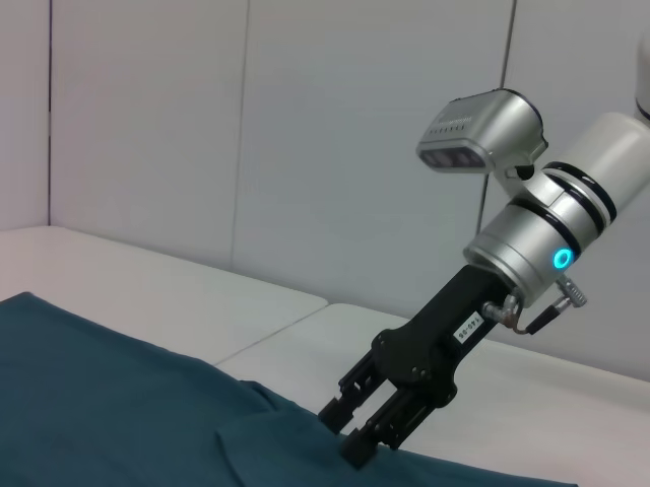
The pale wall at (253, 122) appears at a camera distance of 96.7cm.
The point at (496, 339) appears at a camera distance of 84.8cm.
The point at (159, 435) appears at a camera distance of 50.7cm.
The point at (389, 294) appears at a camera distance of 90.9cm.
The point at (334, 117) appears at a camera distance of 90.5cm.
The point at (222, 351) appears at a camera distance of 69.9cm.
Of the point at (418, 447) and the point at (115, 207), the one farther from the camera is the point at (115, 207).
